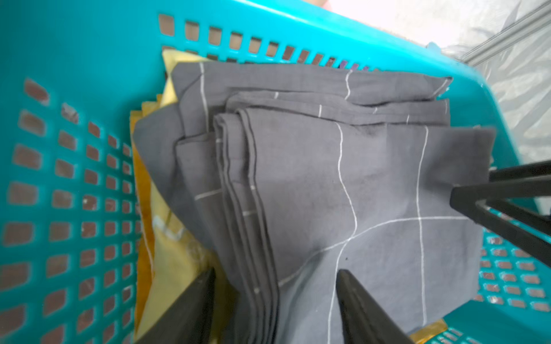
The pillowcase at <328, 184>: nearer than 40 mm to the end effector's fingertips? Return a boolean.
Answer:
false
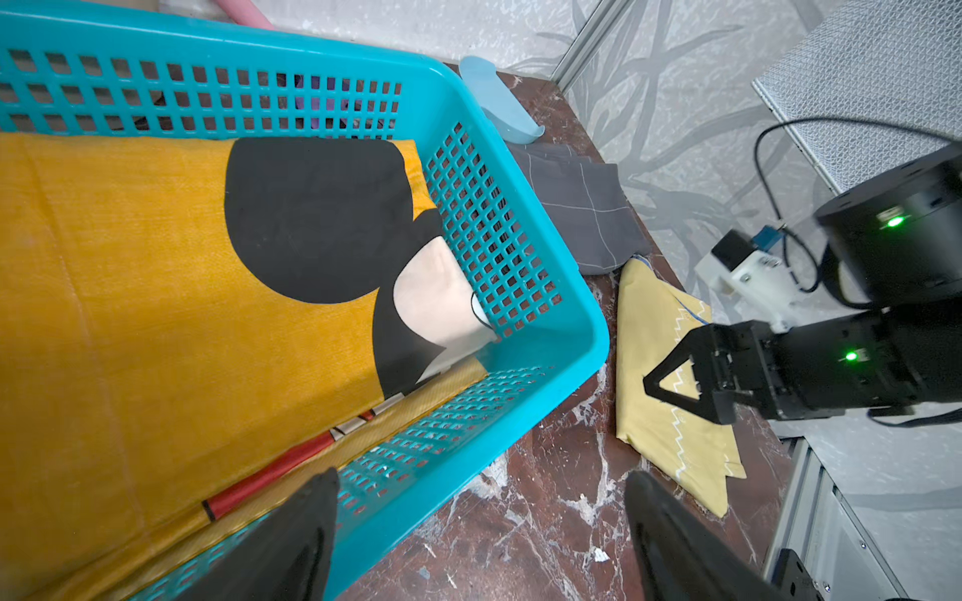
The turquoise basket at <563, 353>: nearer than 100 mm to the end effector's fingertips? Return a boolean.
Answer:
false
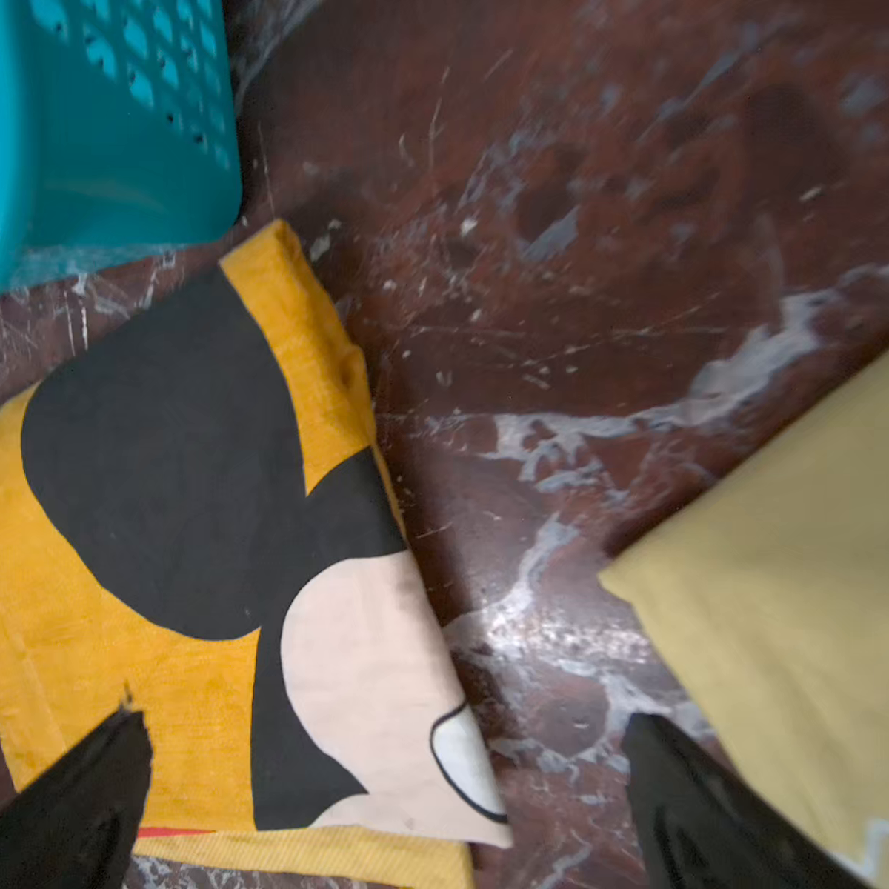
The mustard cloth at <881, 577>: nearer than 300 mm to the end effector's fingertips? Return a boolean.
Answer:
true
